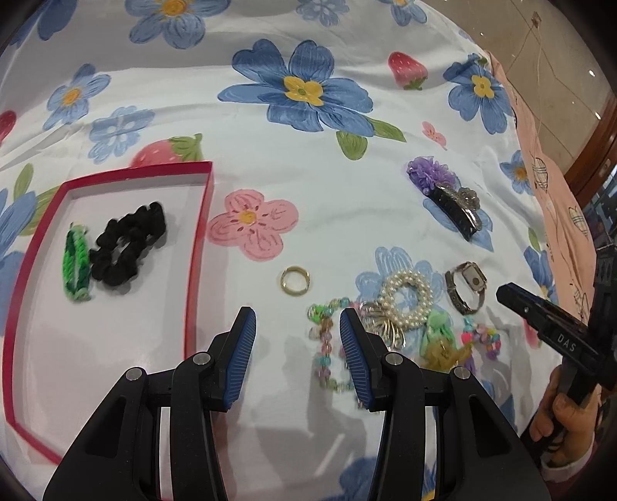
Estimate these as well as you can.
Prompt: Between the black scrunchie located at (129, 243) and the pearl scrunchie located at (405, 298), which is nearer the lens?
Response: The black scrunchie.

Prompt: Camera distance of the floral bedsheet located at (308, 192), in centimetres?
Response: 24.2 centimetres.

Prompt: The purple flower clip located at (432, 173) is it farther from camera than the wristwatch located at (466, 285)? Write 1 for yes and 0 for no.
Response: 1

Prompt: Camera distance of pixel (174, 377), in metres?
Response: 0.064 metres.

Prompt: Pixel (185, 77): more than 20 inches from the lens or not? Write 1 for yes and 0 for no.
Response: 0

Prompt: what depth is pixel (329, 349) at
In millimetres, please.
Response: 166 millimetres.

